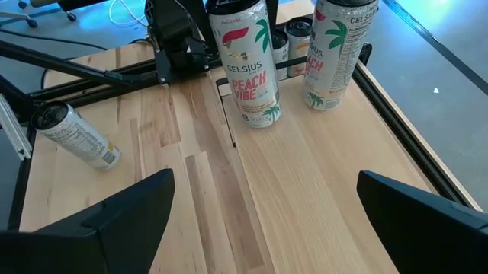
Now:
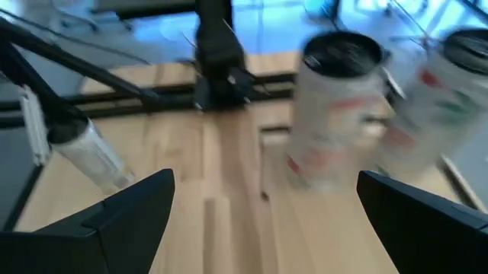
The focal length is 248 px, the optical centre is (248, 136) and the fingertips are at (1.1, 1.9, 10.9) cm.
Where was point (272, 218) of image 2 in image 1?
[240, 158]
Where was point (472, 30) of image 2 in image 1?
out of view
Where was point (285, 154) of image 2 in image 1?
[234, 99]
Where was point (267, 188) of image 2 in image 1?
[233, 135]
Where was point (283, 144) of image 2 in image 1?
[231, 90]
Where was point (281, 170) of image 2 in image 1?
[239, 115]
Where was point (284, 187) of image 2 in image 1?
[246, 130]
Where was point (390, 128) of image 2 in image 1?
[307, 58]
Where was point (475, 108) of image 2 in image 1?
[347, 30]
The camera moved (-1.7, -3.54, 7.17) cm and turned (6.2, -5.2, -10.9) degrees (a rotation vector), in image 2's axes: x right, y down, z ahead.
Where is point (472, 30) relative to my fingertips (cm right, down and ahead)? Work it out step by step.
Same point in image 1: out of view, so can't triangulate
Depth by eye ≈ 16.5 cm
Right of the camera = (x - centre x) · depth / focal length = (472 - 248) · 16.5 / 248 = 14.9 cm
Down from the camera = (y - centre y) · depth / focal length = (30 - 136) · 16.5 / 248 = -7.1 cm
From the fingertips = (right, down, depth) - fingertips = (14.9, -7.1, 16.5) - (1.1, 1.9, 10.9) = (13.8, -9.0, 5.6) cm
Between the fingers? no
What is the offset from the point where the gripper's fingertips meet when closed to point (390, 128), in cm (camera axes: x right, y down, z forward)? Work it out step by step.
Same point in image 1: (307, 58)
Lens distortion: small
Without the rotation = (307, 58) rotated by (-6.2, 5.2, 10.9) degrees = (341, 99)
Parallax in x = 341 - 390 = -49 px
Pixels from centre = 341 - 248 = 93 px
Depth = (focal length · move right - pixels from centre · move ahead) / parallax = (248 · (-1.7) - 93 · 7.17) / (-49) = (-421.6 - 666.81) / (-49) = -1088.41 / (-49) = 22.2 cm
Right of the camera = (x - centre x) · depth / focal length = (390 - 248) · 22.2 / 248 = 12.7 cm
Down from the camera = (y - centre y) · depth / focal length = (128 - 136) · 22.2 / 248 = -0.7 cm
From the fingertips = (right, down, depth) - fingertips = (12.7, -0.7, 22.2) - (1.1, 1.9, 10.9) = (11.6, -2.6, 11.3) cm
Between the fingers? no
